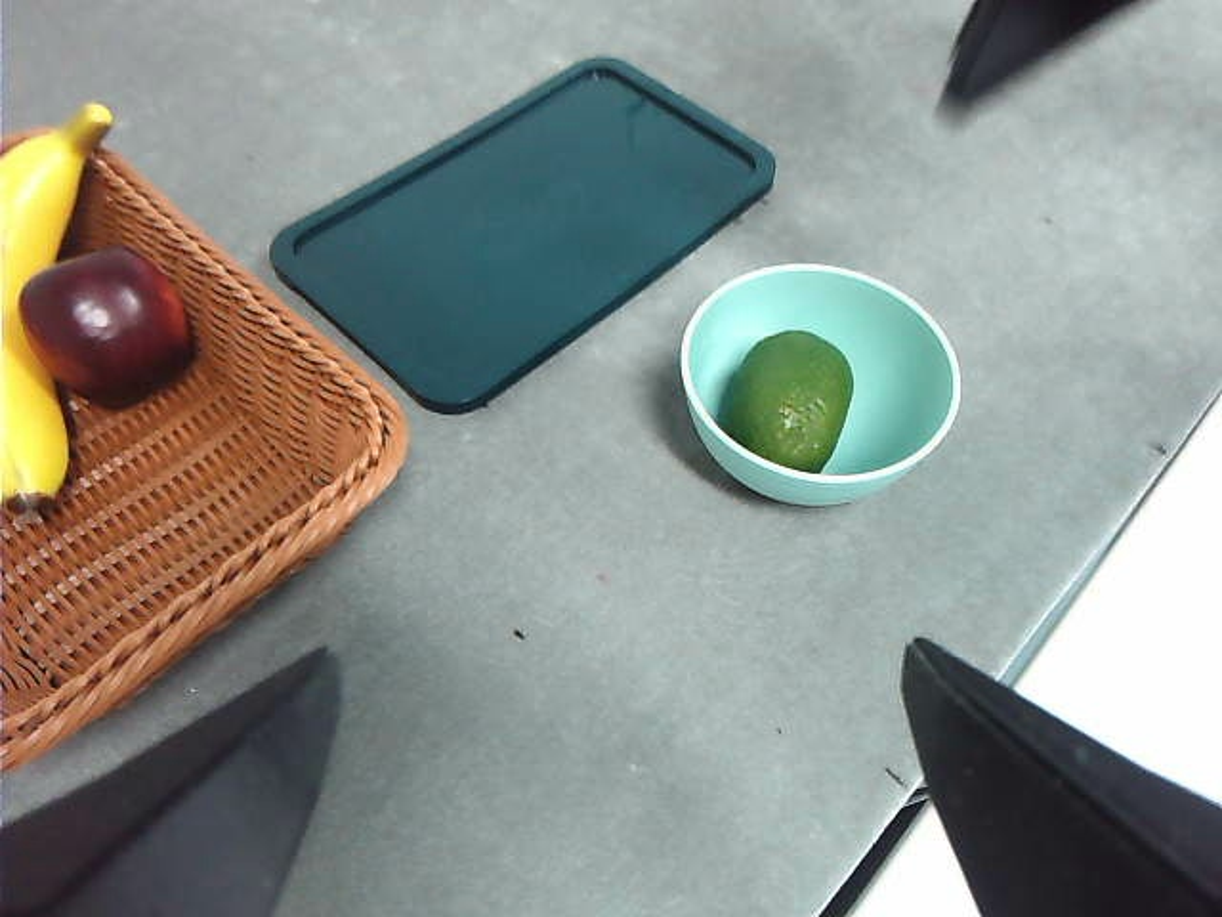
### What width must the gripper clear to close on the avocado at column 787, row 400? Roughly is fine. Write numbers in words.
two inches

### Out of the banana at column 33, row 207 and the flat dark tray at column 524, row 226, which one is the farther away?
the flat dark tray

